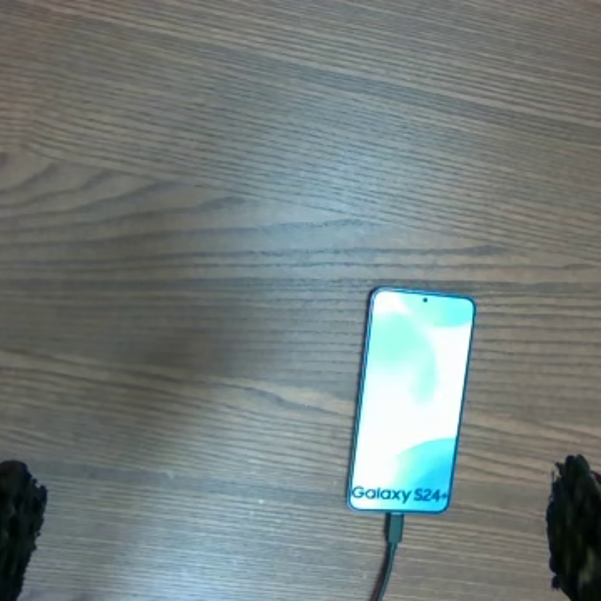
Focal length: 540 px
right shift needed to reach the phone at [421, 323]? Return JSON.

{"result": true}

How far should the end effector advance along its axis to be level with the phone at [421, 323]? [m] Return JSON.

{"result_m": 0.258}

